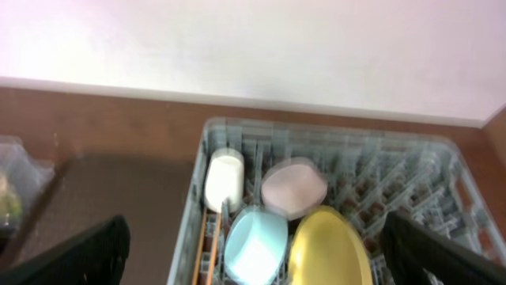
Gripper needs to go left or right to reach the yellow plate at [329, 260]? Answer in a sentence.
Answer: That's right.
Determine the lateral and vertical displacement of the end effector required to align it with the light blue bowl at [257, 241] in the gripper frame. Round it. Answer in a sentence.
Answer: The offset is 1 centimeter to the right and 20 centimeters down.
Tell me the up/down offset of the yellow plate at [329, 260] relative to the end effector's line of sight in the wrist image. Round it. Tell me briefly.
Answer: Around 23 centimeters down, I think.
how far ahead of the gripper tips is the yellow plate at [329, 260] along its axis
Round it. Tell me briefly.
Answer: 18 centimeters from the fingertips.
